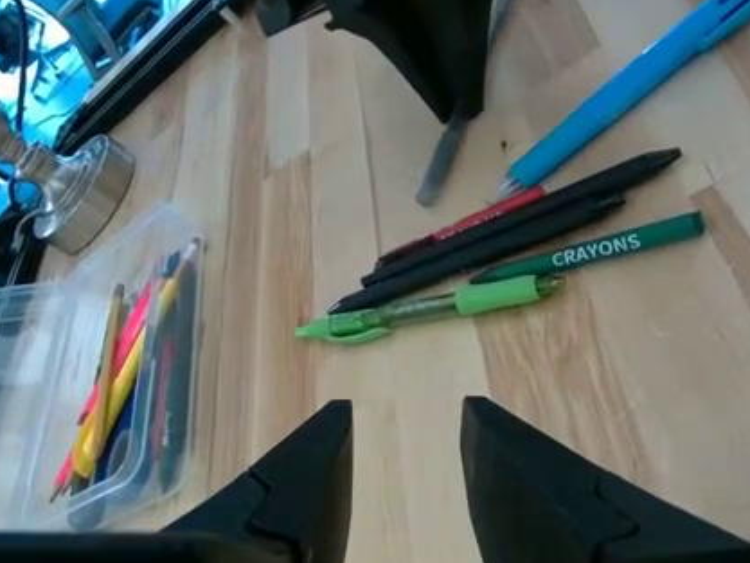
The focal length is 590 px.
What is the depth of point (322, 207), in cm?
35.3
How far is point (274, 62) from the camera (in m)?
0.493
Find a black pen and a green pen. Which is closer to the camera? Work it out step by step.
Black pen: at (587, 211), depth ≈ 22.7 cm
Green pen: at (355, 328), depth ≈ 28.0 cm
Compare the depths: 22.7 < 28.0
Closer to the camera: black pen
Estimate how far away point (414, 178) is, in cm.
31.1
